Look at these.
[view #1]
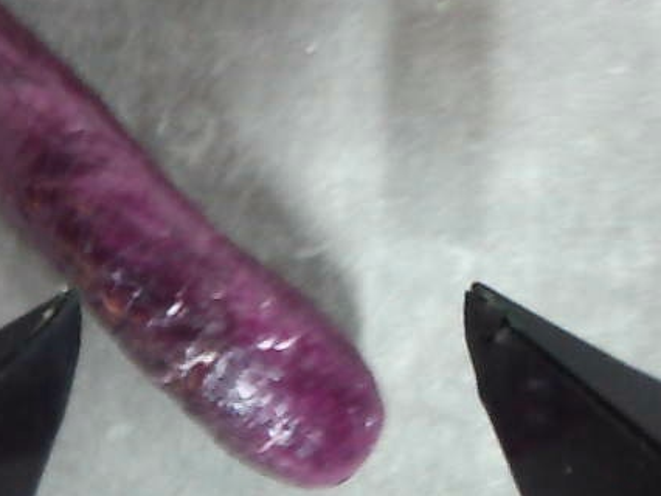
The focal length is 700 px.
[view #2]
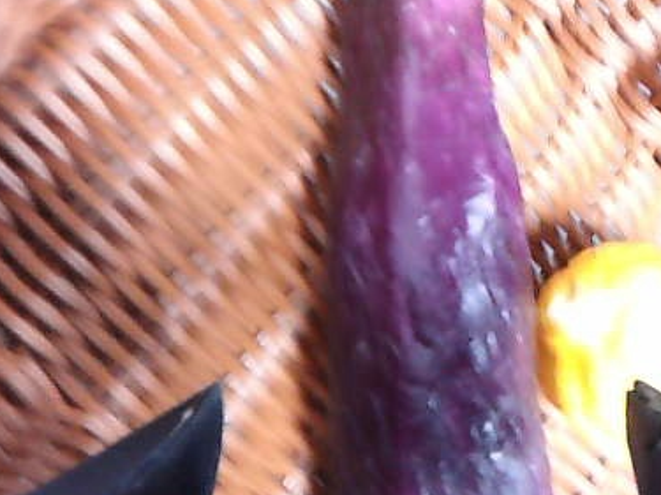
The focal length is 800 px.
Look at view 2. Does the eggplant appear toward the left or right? right
